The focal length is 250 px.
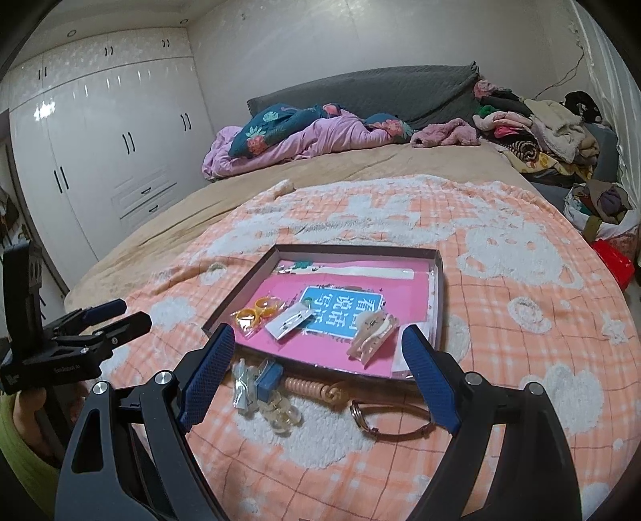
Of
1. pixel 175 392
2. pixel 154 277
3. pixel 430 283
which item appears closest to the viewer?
pixel 175 392

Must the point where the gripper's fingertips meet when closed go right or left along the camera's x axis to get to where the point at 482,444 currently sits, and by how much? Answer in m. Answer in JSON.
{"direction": "right", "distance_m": 0.046}

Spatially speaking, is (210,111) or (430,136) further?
(210,111)

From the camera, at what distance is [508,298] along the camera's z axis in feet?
0.899

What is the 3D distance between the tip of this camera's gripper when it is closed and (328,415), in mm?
163

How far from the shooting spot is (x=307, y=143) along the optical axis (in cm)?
146.6

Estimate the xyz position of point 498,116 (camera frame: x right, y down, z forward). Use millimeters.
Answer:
(1122, -911, 1007)

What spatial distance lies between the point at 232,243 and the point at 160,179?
2142 millimetres

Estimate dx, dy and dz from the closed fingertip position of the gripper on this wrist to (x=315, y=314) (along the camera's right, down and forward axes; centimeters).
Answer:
(-0.5, 3.6, 21.6)

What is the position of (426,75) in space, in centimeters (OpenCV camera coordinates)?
(86.8, -150.7, 139.1)

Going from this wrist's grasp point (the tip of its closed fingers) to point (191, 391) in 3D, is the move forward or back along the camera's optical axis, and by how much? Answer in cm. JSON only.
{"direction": "back", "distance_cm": 5.8}

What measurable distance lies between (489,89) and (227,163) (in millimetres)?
2039

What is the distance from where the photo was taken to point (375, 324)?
269 mm

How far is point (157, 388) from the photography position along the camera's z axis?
6.5cm

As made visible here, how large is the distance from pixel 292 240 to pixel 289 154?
1166 millimetres

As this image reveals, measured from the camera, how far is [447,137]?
1.174 metres

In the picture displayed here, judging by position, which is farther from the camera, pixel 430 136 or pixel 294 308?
pixel 430 136

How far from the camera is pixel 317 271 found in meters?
0.434

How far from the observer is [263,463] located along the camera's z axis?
0.187 meters

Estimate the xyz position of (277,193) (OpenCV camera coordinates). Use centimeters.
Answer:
(-14.7, -25.4, 86.2)

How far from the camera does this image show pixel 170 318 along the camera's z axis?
411 millimetres

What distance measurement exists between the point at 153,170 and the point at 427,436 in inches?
107.59

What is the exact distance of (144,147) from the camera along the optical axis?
5.830 feet

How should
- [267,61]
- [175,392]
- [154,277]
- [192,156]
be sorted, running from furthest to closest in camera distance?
[192,156] → [267,61] → [154,277] → [175,392]

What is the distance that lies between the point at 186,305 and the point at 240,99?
267.7 cm

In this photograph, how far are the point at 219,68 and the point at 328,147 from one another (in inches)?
79.94

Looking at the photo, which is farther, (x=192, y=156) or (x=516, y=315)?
(x=192, y=156)
